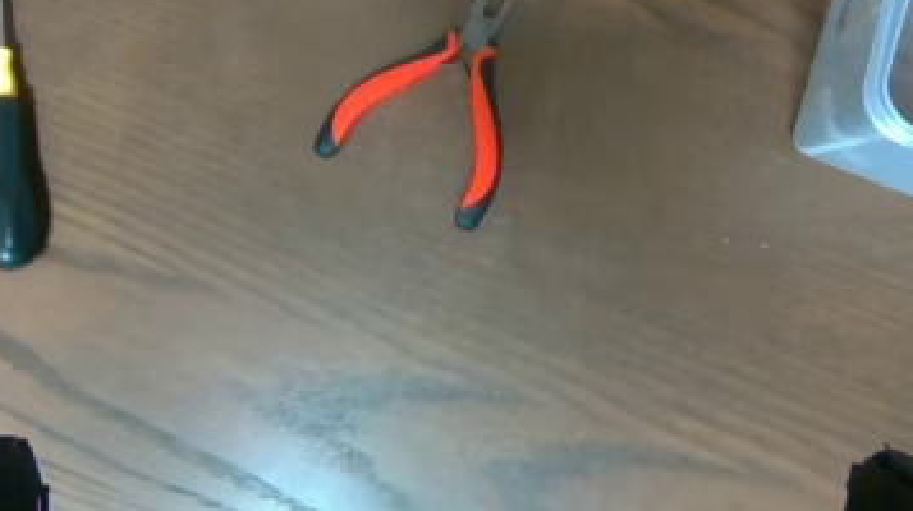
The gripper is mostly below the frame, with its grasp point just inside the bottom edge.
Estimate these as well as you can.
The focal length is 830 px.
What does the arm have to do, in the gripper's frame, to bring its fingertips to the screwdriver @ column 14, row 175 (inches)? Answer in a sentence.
The gripper should go 7.4in to the left, 3.0in down and 10.1in forward.
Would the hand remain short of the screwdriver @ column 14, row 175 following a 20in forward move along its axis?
no
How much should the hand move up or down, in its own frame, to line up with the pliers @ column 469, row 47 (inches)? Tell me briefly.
Move 1.3in down.
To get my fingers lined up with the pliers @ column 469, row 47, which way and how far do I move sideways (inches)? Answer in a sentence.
Laterally, the pliers @ column 469, row 47 lie away from the gripper tips by 0.4in to the right.
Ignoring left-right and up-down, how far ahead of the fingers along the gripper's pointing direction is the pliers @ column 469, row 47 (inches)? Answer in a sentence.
The gripper's remaining advance to be level with the pliers @ column 469, row 47 is 11.8in.
